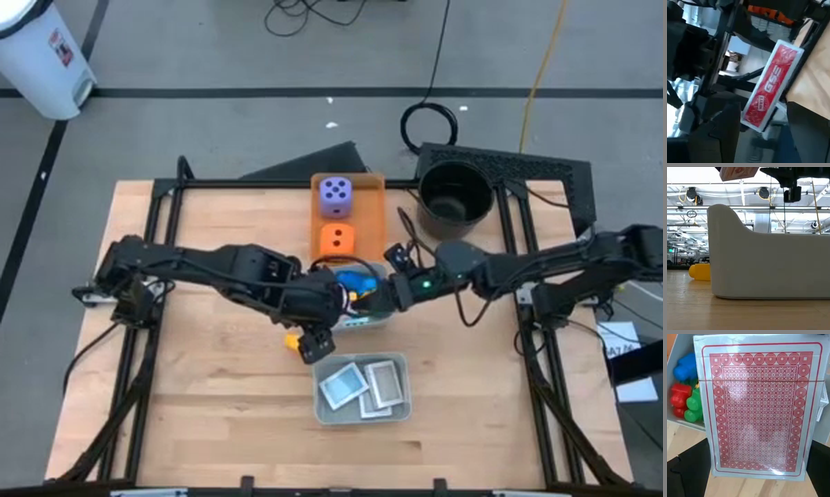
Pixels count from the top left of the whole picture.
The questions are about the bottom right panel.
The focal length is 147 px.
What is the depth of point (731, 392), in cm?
8.1
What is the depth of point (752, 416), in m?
0.086
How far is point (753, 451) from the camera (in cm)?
9.4
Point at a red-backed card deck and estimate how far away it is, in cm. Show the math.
Position in the image: (761, 408)
Edges: (702, 407), (817, 407)
Apparent size = 817 − 702 = 115 px
Actual size ≈ 6.4 cm
Depth = focal length × actual size / apparent size = 147 × 6.4 / 115 = 8.2 cm
